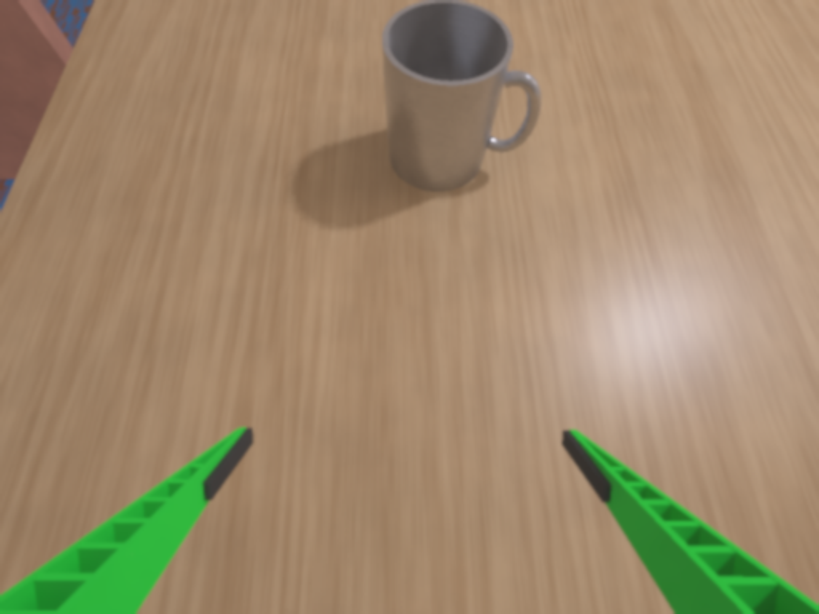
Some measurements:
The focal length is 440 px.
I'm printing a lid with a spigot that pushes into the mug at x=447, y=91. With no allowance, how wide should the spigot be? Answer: about 8.0 cm
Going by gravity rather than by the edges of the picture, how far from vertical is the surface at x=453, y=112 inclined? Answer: about 1 deg
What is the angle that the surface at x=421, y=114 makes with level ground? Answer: about 89 deg
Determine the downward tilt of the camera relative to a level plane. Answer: about 65 deg
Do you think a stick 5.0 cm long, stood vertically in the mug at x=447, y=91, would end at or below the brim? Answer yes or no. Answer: yes
